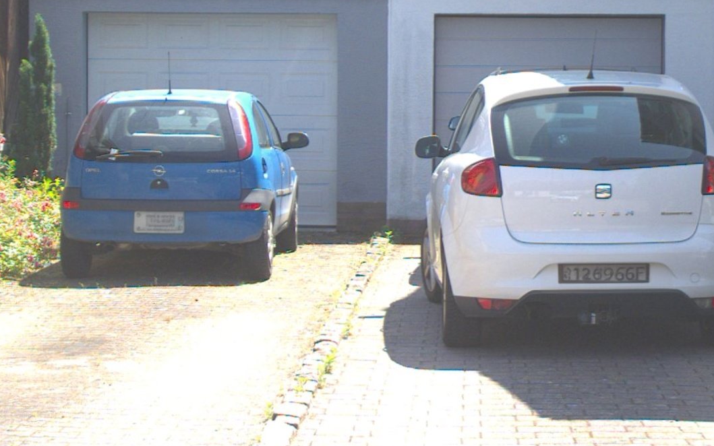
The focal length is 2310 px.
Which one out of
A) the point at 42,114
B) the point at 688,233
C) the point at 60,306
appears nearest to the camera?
the point at 688,233

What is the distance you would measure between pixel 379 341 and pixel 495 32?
9.11 m

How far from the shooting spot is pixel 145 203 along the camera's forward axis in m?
17.4

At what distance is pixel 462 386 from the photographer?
12003mm

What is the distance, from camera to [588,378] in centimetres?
1219

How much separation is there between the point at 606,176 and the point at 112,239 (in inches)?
226

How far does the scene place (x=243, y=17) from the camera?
2262 cm

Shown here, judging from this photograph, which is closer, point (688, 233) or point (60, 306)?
point (688, 233)

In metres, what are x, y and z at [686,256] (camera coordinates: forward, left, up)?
(12.59, -1.79, -0.18)

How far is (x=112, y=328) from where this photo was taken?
14.6m

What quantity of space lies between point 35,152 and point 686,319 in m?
10.1

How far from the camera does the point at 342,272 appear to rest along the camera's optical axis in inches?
733

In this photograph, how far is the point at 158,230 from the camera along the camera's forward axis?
57.1ft

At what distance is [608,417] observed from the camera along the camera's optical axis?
35.8 feet

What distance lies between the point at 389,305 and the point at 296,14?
6.89m

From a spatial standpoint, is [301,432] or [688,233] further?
[688,233]

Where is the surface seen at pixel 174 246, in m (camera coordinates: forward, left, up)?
(17.50, 1.38, -0.18)

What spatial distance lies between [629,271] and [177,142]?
563 centimetres

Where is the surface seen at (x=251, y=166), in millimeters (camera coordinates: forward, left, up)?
(17408, 801, 429)

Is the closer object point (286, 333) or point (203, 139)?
point (286, 333)

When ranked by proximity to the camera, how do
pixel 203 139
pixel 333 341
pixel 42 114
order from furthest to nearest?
pixel 42 114
pixel 203 139
pixel 333 341

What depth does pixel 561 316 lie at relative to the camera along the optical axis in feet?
42.4

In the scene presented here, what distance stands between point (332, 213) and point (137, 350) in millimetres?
9356
